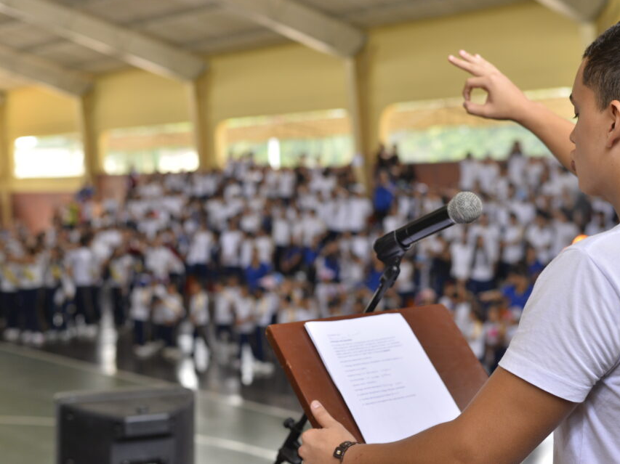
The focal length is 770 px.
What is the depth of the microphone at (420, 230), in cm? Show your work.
Edge pixels: (376, 257), (481, 198)
Real size parallel to the image plane ~ 25.9 cm
Size in pixels = sqrt((481 - 376)**2 + (257 - 198)**2) = 120 px
Depth = focal length * real size / size in pixels = 770 * 25.9 / 120 = 166.2 cm
